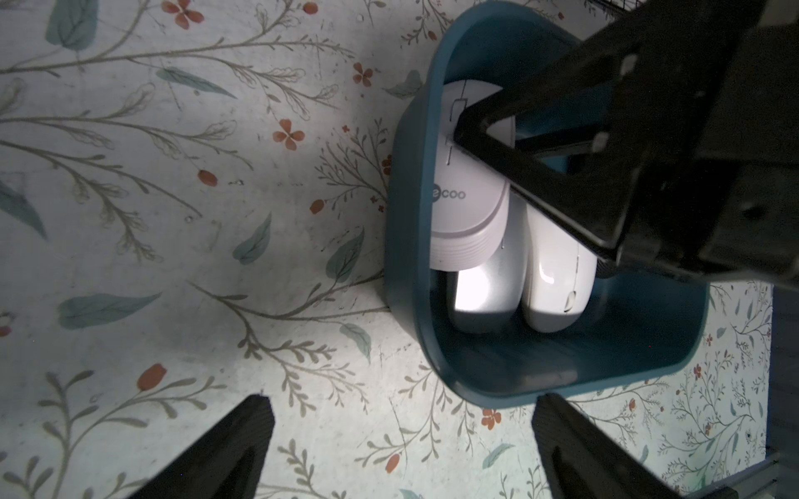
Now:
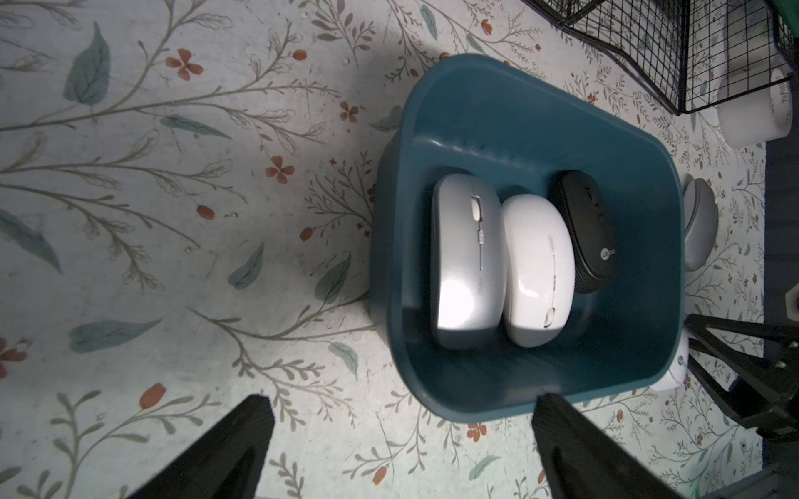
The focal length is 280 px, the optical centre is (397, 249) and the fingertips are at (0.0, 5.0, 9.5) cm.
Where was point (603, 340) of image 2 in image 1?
[620, 328]
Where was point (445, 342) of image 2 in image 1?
[462, 325]
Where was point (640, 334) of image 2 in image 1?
[654, 324]
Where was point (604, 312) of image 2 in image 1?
[620, 299]
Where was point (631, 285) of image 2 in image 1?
[650, 271]
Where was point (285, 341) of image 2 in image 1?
[294, 321]
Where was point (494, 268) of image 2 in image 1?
[515, 248]
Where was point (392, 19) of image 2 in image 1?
out of view
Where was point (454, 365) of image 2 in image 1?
[473, 349]
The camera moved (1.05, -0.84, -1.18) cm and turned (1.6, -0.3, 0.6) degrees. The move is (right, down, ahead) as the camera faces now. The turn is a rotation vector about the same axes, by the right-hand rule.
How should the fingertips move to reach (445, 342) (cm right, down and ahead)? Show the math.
In image 1: (462, 325)
Lens distortion: small
Without the rotation = (462, 325) rotated by (-1.6, 0.3, -0.6) degrees = (465, 333)
Disparity in x = 465 − 445 = 20 px
Pixels from centre = 465 − 397 = 68 px
Depth = (focal length × move right − pixels from centre × move ahead) ÷ disparity = (280 × 1.05 − 68 × (-1.18)) ÷ 20 = (294 − (-80.24)) ÷ 20 = 374.24 ÷ 20 = 18.7 cm
Right of the camera ≈ 3.2 cm
Down from the camera ≈ 5.8 cm
Offset = (right, down, depth) − fingertips = (3.2, 5.8, 18.7) − (0.0, 5.0, 9.5) = (3.2, 0.8, 9.2) cm
Is that point where the fingertips would close? no
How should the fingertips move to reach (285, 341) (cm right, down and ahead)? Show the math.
In image 1: (294, 321)
Lens distortion: small
Without the rotation = (294, 321) rotated by (-1.6, 0.3, -0.6) degrees = (296, 330)
Disparity in x = 296 − 285 = 11 px
Pixels from centre = 296 − 397 = -101 px
Depth = (focal length × move right − pixels from centre × move ahead) ÷ disparity = (280 × 1.05 − (-101) × (-1.18)) ÷ 11 = (294 − 119.18) ÷ 11 = 174.82 ÷ 11 = 15.9 cm
Right of the camera ≈ -6.4 cm
Down from the camera ≈ 4.9 cm
Offset = (right, down, depth) − fingertips = (-6.4, 4.9, 15.9) − (0.0, 5.0, 9.5) = (-6.4, -0.1, 6.4) cm
Is that point where the fingertips would close? no
